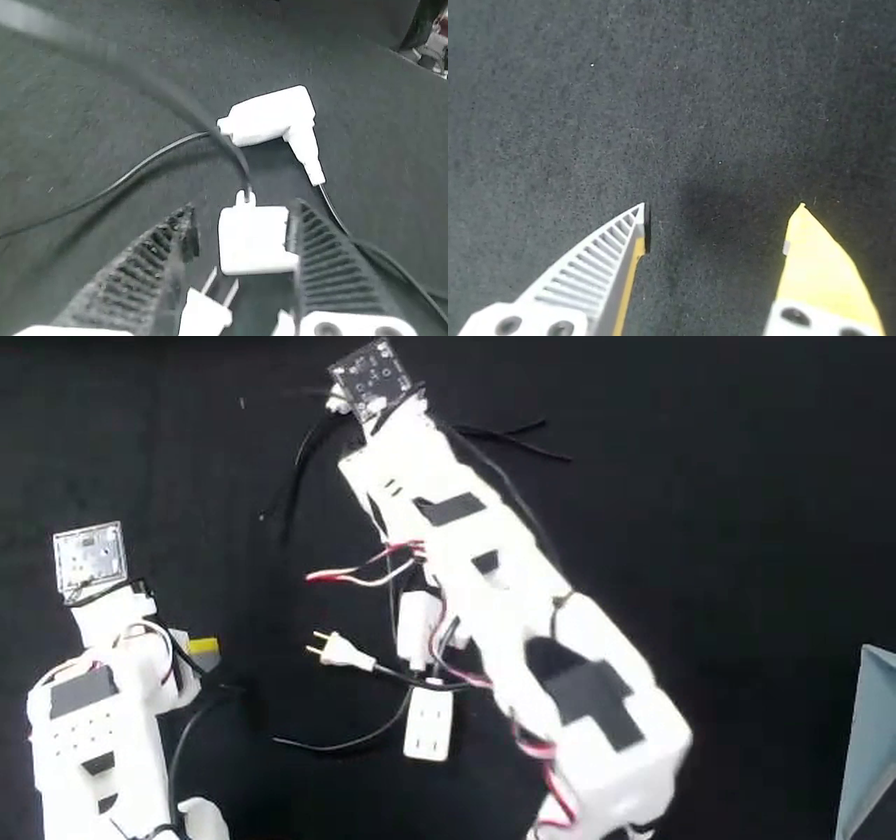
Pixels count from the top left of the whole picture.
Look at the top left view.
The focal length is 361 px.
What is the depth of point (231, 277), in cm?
19.2
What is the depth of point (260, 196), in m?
0.22
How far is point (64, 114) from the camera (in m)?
0.22
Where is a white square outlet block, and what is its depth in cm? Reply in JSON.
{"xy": [254, 240], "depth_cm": 18.5}
